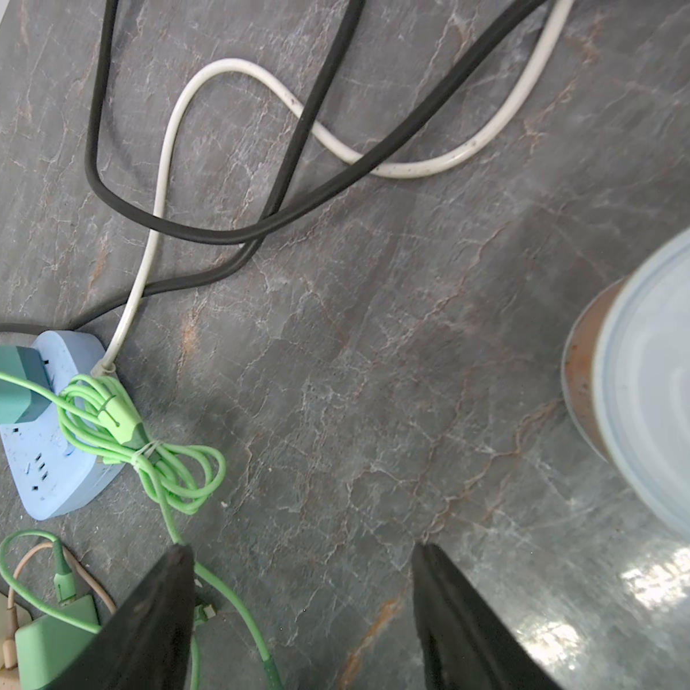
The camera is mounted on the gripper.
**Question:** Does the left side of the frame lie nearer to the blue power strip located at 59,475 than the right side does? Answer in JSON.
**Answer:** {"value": "yes"}

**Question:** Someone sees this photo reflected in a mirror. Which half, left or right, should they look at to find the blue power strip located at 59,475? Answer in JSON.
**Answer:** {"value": "right"}

